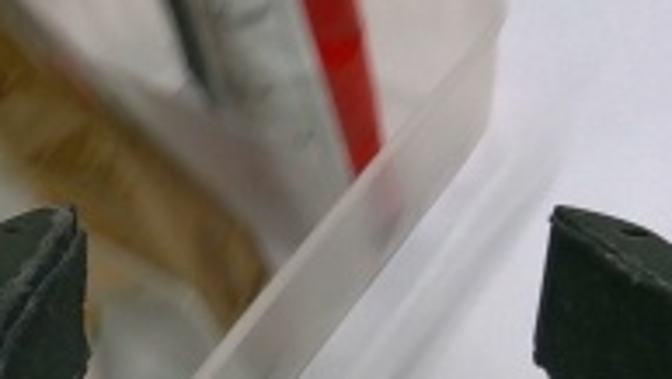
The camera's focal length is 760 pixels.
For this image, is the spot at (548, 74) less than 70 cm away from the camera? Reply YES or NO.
YES
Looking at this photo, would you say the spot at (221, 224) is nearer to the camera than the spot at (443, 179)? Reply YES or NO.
YES
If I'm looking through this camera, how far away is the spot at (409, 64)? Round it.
The spot at (409, 64) sits about 28 cm away.
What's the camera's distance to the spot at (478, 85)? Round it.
The camera is 23 cm from the spot at (478, 85).
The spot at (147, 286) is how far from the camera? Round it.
Estimated at 19 cm.
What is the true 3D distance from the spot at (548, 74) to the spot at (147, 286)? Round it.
About 17 cm apart.
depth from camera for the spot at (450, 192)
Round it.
25 cm, roughly.
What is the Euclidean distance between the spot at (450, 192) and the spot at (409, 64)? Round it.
Roughly 5 cm.
